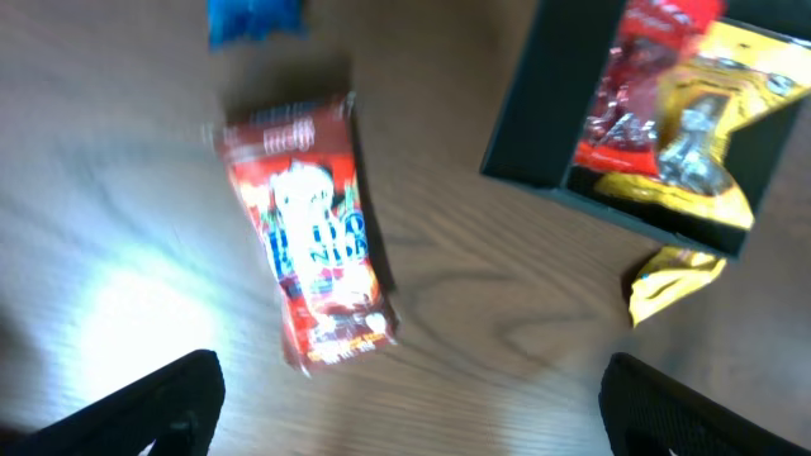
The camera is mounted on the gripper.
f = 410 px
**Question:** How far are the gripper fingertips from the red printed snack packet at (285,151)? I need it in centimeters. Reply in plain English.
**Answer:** Straight-line range from the fingertips to the red printed snack packet at (285,151): 13.7cm.

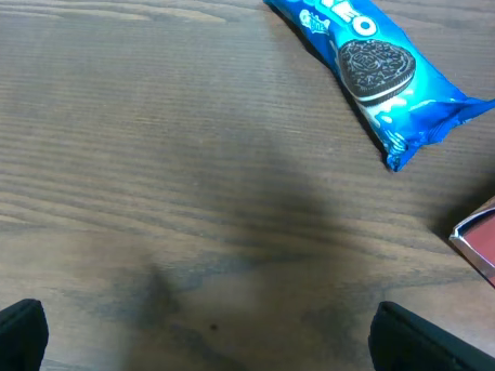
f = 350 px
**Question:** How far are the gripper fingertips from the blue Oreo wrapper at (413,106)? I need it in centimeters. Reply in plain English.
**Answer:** Straight-line range from the fingertips to the blue Oreo wrapper at (413,106): 16.0cm.

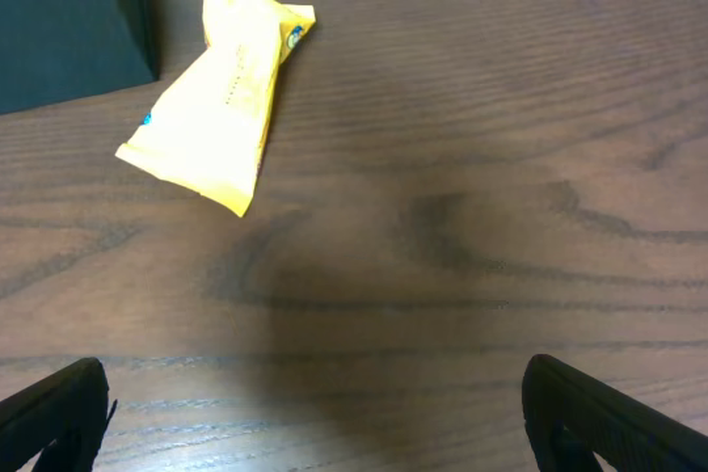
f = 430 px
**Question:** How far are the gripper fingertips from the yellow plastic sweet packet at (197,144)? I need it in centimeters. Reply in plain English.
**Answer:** Straight-line range from the fingertips to the yellow plastic sweet packet at (197,144): 14.4cm.

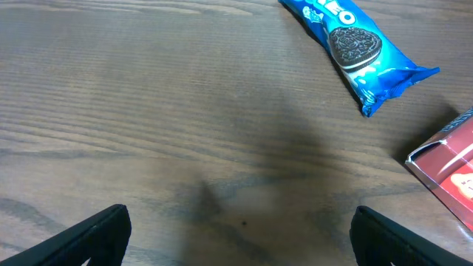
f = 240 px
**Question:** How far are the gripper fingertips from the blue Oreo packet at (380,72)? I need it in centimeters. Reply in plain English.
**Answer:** Straight-line range from the fingertips to the blue Oreo packet at (380,72): 16.0cm.

